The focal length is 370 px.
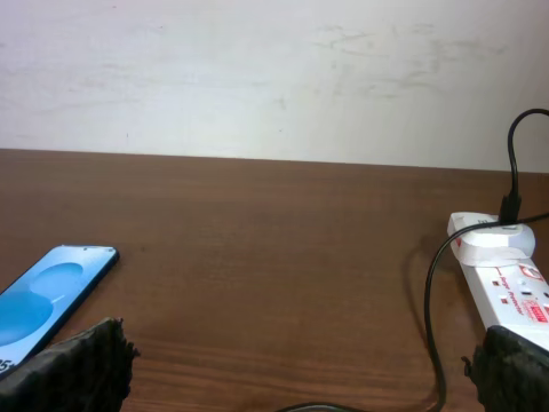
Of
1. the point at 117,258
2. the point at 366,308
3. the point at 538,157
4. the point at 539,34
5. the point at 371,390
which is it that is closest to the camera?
the point at 371,390

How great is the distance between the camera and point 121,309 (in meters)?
0.34

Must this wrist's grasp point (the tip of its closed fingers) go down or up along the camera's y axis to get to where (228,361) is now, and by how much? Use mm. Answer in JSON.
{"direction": "down", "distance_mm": 85}

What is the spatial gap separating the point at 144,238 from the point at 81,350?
0.38 m

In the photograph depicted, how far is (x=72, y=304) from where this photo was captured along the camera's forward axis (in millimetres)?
341

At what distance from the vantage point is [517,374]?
74mm

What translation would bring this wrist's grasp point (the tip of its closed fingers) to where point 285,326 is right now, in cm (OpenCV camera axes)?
(0.2, 6.8, 22.1)

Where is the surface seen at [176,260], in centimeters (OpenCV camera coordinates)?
(-10.2, 5.8, 40.3)

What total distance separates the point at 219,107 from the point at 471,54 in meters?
0.39

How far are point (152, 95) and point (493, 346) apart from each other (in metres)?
0.63

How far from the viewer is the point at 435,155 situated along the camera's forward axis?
0.59 m

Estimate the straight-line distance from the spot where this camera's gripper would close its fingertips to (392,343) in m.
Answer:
0.23

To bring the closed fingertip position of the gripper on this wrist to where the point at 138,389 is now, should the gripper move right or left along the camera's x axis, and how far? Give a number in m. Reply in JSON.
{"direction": "left", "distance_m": 0.103}

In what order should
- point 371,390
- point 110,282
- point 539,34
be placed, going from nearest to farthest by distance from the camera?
point 371,390 → point 110,282 → point 539,34

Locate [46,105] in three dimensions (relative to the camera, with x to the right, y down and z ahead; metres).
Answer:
(-0.385, -0.170, 0.659)

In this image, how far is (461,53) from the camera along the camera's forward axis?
51.1 cm

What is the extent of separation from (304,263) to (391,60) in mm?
341

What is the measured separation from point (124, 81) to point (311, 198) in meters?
0.36

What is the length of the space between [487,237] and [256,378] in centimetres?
23.8

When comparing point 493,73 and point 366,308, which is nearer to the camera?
point 366,308

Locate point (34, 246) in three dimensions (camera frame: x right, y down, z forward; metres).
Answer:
(-0.265, 0.045, 0.433)

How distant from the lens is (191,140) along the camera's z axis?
0.65m

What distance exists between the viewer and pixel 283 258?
400mm

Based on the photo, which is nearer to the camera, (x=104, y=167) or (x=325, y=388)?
(x=325, y=388)

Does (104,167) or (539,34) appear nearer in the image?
(539,34)

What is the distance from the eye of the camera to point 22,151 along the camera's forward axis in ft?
2.28

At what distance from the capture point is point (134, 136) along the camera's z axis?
2.169 feet
